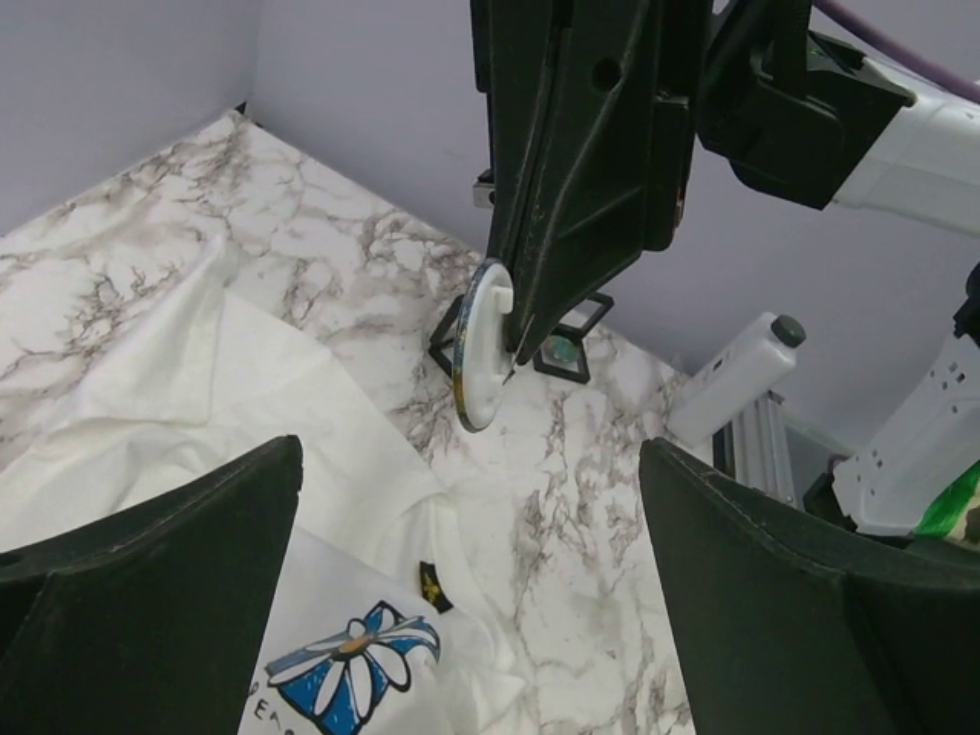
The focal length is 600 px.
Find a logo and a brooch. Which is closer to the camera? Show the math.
Logo: at (435, 585), depth ≈ 45.7 cm
Brooch: at (487, 345), depth ≈ 14.8 cm
Compare the depths: 14.8 < 45.7
Closer to the camera: brooch
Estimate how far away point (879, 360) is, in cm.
78.3
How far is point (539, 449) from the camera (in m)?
0.602
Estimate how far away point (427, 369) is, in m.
0.600
